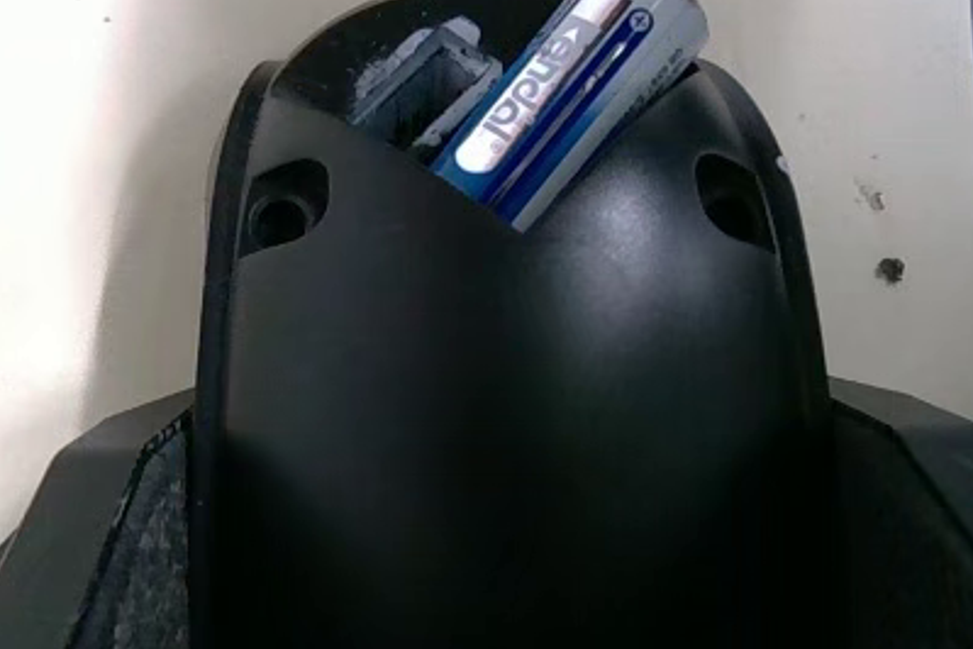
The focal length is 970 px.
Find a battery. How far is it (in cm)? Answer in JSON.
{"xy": [630, 30], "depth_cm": 8.7}
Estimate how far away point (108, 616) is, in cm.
6.2
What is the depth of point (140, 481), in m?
0.072
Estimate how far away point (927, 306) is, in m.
0.113
